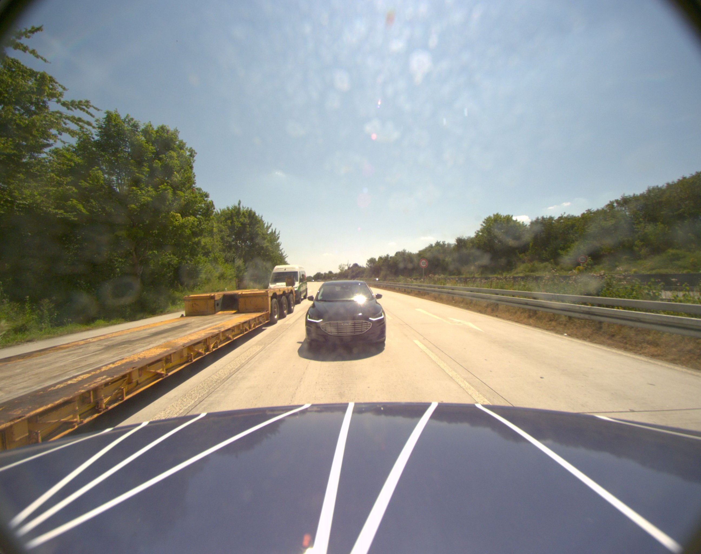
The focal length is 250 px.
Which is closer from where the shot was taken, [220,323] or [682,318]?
[682,318]

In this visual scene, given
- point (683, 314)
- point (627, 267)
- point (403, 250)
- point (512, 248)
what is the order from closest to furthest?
point (683, 314) → point (627, 267) → point (512, 248) → point (403, 250)

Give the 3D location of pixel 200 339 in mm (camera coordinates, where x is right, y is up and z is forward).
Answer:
(-3031, -1202, 4919)

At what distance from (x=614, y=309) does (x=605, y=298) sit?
1.05 metres

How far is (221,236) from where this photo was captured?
31.7 m

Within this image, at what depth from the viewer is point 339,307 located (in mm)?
5927

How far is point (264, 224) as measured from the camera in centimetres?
4119

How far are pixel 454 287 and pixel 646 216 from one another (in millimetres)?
19101

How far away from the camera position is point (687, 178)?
17661 mm

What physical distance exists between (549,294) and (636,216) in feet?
66.6

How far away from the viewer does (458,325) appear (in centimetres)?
799

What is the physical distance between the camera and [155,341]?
5.01 m

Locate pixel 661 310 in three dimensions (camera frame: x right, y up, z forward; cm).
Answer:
(585, -59, 465)

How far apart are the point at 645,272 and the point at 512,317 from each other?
1738 cm

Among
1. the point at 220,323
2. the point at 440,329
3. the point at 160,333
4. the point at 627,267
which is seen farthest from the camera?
the point at 627,267

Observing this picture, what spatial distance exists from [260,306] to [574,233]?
112ft

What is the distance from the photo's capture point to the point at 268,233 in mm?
43645

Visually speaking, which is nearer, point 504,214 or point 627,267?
point 627,267

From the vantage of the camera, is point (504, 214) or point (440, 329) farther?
point (504, 214)

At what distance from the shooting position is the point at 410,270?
68.7 metres

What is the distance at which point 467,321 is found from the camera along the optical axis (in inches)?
341

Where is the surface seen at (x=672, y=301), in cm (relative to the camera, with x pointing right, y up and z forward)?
(672, -45, 516)

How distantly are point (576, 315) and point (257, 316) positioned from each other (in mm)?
8786
